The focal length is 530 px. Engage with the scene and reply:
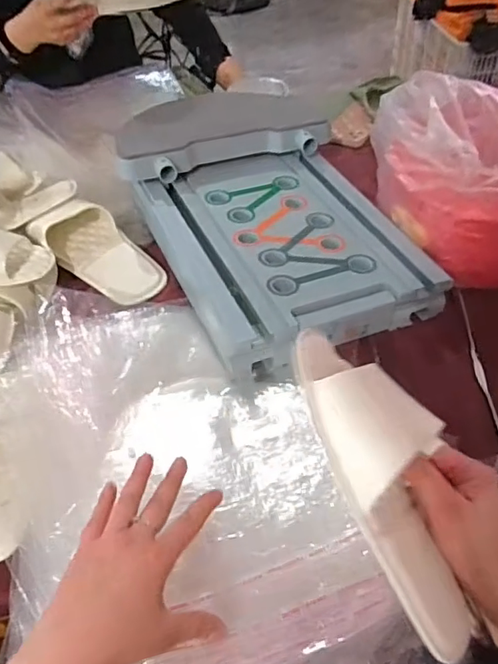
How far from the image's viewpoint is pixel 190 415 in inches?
22.38

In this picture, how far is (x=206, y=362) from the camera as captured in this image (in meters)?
0.655

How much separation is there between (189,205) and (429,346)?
39.4cm

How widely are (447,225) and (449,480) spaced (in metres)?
0.421

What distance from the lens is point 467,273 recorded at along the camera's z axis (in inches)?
29.90

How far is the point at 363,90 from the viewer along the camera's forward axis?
117.8 centimetres

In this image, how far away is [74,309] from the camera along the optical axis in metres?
0.627

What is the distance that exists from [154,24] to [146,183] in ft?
2.918

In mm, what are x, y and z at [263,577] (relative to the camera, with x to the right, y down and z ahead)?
(12, 210, 430)

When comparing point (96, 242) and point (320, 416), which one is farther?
point (96, 242)

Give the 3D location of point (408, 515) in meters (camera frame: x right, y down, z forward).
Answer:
(0.115, 0.133, 0.366)

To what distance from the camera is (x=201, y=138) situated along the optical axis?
86.7 cm

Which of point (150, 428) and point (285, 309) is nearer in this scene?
point (150, 428)

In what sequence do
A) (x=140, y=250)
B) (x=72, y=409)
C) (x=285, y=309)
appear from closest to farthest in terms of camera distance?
(x=72, y=409)
(x=285, y=309)
(x=140, y=250)

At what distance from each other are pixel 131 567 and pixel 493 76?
273.0 cm

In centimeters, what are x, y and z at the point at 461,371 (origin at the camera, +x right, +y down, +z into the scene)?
(25.9, 4.9, 64.0)

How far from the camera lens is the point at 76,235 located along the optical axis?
2.837 ft

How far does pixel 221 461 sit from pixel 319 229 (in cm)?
38.9

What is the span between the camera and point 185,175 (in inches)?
34.09

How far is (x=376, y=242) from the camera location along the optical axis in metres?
0.738

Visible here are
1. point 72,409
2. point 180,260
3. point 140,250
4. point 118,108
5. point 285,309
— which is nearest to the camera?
point 72,409

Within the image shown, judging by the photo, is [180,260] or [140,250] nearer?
[180,260]
